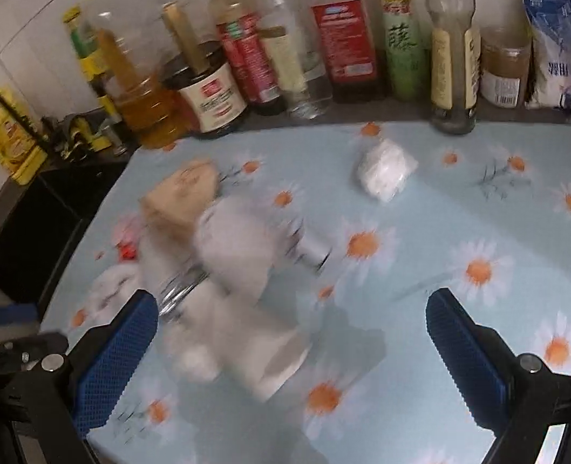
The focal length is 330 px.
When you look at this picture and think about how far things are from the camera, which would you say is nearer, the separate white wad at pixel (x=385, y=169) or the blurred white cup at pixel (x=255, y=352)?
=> The blurred white cup, it seems.
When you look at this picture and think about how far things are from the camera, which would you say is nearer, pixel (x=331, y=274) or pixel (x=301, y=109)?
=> Pixel (x=331, y=274), it seems.
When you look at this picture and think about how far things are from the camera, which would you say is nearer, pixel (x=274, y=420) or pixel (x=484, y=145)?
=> Pixel (x=274, y=420), it seems.
